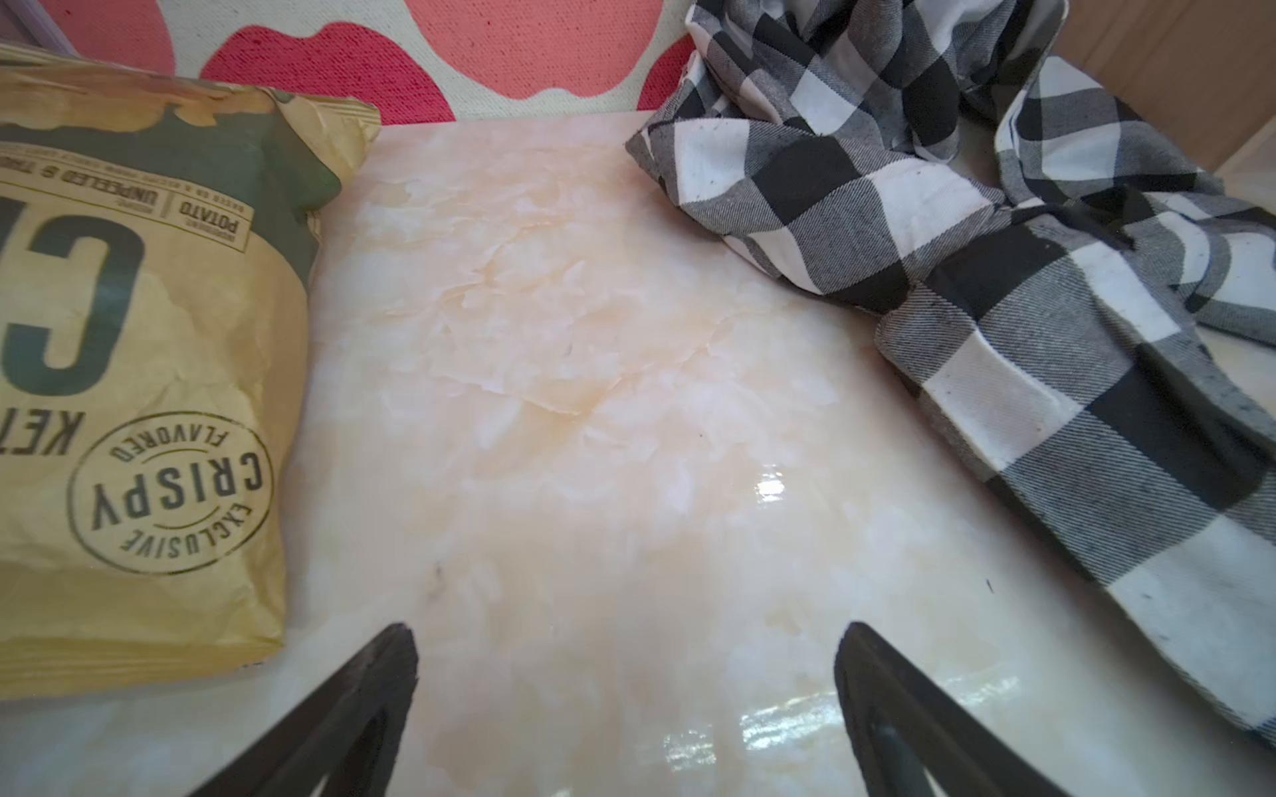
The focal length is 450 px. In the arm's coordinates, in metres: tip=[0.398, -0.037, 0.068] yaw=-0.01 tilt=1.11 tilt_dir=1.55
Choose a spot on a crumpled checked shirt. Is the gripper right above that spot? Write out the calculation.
Crumpled checked shirt: pixel (966, 241)
Going straight down, the gripper lands at: (629, 677)
Error right in the image ≈ 0.132 m
Error up in the image ≈ 0.132 m
Image right, in the arm's axes = (cos(yaw), sin(yaw)) = (cos(-0.01), sin(-0.01)) = (1.000, -0.010)
Image up, in the arm's axes = (-sin(yaw), cos(yaw)) = (0.010, 1.000)
Move = error right × image right + error up × image up = 0.132 × (1.000, -0.010) + 0.132 × (0.010, 1.000) = (0.133, 0.131) m
New position = tip + move = (0.398, -0.037) + (0.133, 0.131) = (0.531, 0.094) m
Length of the move = √(0.133² + 0.131²) = 0.187 m
Lined up (within 0.02 m)? 0.187 ≥ 0.02, so no
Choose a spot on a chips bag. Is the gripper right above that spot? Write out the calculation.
Chips bag: pixel (139, 385)
Going straight down, the gripper lands at: (629, 677)
Error right in the image ≈ -0.147 m
Error up in the image ≈ 0.064 m
Image right, in the arm's axes = (cos(yaw), sin(yaw)) = (cos(-0.01), sin(-0.01)) = (1.000, -0.010)
Image up, in the arm's axes = (-sin(yaw), cos(yaw)) = (0.010, 1.000)
Move = error right × image right + error up × image up = -0.147 × (1.000, -0.010) + 0.064 × (0.010, 1.000) = (-0.146, 0.065) m
New position = tip + move = (0.398, -0.037) + (-0.146, 0.065) = (0.252, 0.028) m
Length of the move = √((-0.146)² + 0.065²) = 0.160 m
Lined up (within 0.02 m)? 0.160 ≥ 0.02, so no
